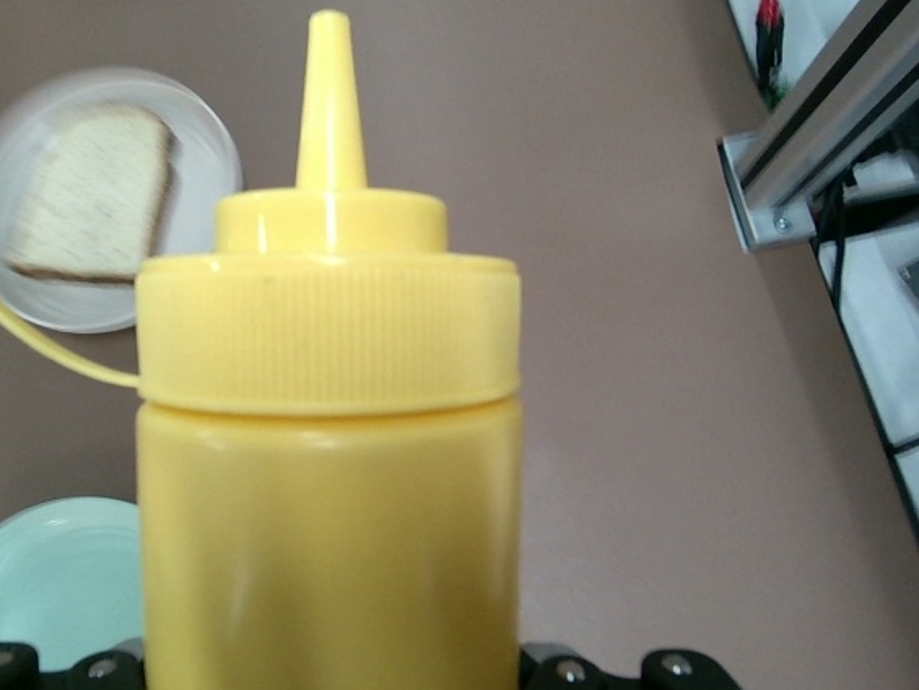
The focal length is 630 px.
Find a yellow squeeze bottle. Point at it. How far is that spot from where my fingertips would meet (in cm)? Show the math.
Where the fingertips would meet: pixel (361, 603), depth: about 16.4 cm
Yellow squeeze bottle: pixel (331, 412), depth: about 7.6 cm
Forward = object depth - fingertip depth = 7.6 - 16.4 = -8.8 cm
Right of the fingertips: about 0.2 cm
Down from the fingertips: about -5.5 cm
Distance = sqrt(forward^2 + right^2 + down^2) = sqrt((-8.8)^2 + 0.2^2 + (-5.5)^2) = 10.4 cm
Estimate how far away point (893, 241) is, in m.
0.415
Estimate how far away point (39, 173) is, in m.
0.465
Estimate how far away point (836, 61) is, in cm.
30.5
